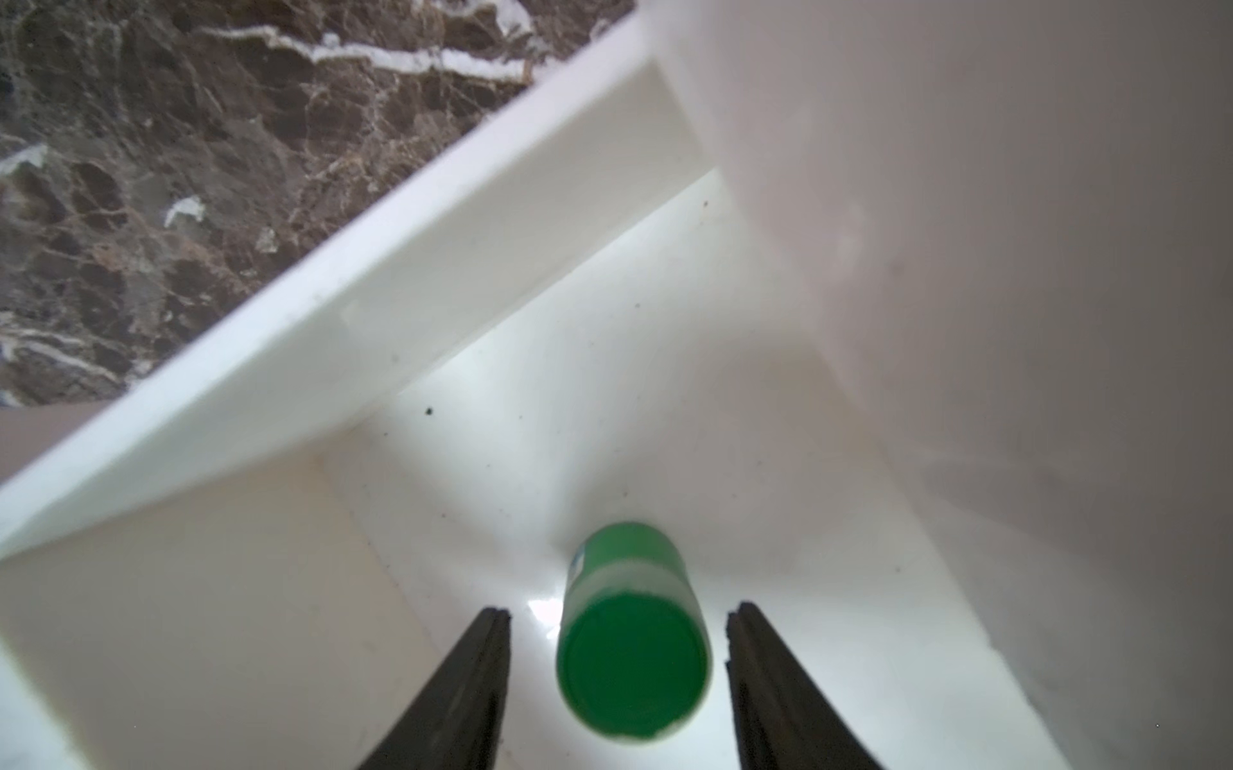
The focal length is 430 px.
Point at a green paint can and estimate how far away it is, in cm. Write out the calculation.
Pixel: (630, 666)
Opposite edges: (559, 632), (707, 632)
Size in pixels = 707 - 559 = 148 px
Real size ≈ 2.9 cm
Depth = focal length * real size / size in pixels = 430 * 2.9 / 148 = 8.4 cm
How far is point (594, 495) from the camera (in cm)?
12.4
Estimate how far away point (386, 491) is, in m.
0.125
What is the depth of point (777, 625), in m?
0.127
